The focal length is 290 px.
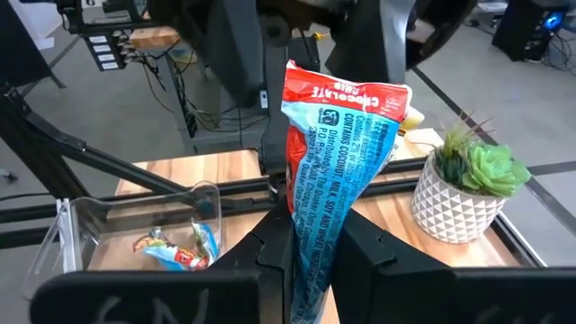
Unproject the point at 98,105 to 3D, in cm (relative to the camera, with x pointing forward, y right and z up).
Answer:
(241.6, -156.0, 44.7)

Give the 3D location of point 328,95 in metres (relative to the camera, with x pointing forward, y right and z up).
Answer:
(0.080, 0.012, 0.017)

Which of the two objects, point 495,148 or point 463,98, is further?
point 463,98

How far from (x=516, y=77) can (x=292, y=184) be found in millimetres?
3351

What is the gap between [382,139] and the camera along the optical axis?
8.0 centimetres

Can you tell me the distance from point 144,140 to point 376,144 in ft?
7.301

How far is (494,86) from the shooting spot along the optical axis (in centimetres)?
250.7

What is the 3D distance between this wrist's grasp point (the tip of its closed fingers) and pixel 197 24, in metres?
0.086

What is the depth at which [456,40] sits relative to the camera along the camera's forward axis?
320.8 cm

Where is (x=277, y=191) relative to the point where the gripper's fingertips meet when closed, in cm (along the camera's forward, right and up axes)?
(45.5, -2.7, -4.2)

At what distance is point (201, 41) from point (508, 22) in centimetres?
374.7

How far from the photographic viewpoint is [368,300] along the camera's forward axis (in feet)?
0.212

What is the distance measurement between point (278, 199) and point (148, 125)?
6.366 ft

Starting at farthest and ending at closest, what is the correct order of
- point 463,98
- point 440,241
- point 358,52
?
point 463,98 → point 440,241 → point 358,52

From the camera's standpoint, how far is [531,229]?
1473 millimetres

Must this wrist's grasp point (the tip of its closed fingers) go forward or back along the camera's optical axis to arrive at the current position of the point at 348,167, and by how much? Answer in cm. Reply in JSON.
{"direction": "back", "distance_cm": 2.9}

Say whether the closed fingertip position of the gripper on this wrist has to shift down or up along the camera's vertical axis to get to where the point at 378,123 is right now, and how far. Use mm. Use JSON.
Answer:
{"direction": "up", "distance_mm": 28}

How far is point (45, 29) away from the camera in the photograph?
3.041 metres

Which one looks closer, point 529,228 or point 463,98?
point 529,228

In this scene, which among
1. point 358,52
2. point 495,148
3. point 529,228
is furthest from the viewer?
point 529,228

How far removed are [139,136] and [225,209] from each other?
71.08 inches

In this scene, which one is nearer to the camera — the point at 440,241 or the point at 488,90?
the point at 440,241

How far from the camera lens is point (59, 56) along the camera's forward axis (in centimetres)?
312.0

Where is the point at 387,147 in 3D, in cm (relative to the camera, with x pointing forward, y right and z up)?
(8.1, 2.8, 0.3)

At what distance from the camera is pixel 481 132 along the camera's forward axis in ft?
6.704

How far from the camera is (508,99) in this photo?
2364 mm

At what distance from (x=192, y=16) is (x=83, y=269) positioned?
536 millimetres
